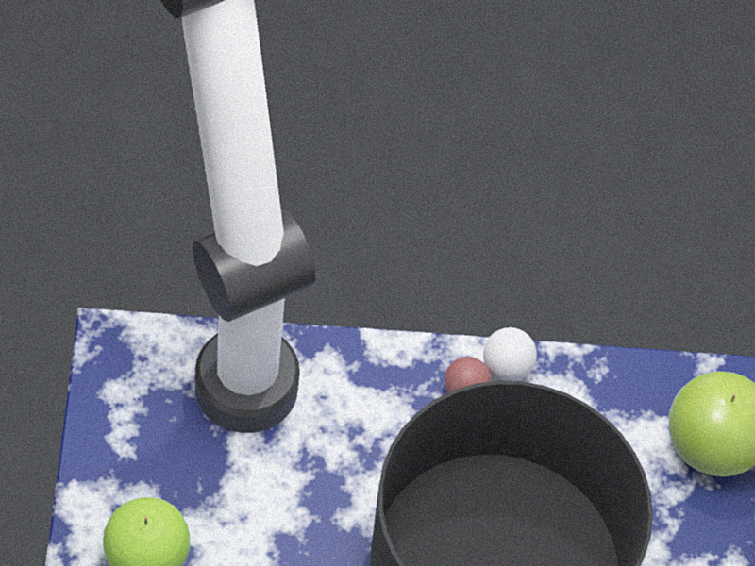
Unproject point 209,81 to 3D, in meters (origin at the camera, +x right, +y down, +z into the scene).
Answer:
(-0.110, -0.132, 1.424)

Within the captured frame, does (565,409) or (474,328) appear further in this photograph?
(474,328)

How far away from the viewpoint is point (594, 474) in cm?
166.8

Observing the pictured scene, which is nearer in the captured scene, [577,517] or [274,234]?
[274,234]

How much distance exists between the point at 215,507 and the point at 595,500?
29.5 centimetres

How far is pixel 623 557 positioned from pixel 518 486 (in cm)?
10.3

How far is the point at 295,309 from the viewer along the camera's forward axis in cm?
260.2

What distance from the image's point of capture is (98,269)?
2609 mm

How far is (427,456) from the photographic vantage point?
167.7 cm

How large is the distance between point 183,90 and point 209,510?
1.167 meters

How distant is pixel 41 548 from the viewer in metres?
2.417

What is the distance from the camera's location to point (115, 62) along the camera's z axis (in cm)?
277.0

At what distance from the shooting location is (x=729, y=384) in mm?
1682

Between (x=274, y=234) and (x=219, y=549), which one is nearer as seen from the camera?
(x=274, y=234)

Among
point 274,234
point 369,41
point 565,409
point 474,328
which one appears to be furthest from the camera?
point 369,41

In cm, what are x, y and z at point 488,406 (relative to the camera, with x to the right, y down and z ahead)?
(8.4, 9.3, 164.5)

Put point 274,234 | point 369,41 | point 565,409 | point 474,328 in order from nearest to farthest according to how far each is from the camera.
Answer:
point 274,234 < point 565,409 < point 474,328 < point 369,41

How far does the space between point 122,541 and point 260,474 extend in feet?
0.468

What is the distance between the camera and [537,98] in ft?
9.164

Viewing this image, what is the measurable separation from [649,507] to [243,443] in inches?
13.04

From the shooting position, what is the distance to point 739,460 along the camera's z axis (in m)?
1.675

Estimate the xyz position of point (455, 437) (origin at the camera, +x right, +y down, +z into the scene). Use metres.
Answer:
(0.060, 0.119, 1.675)

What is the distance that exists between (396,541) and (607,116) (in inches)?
48.23
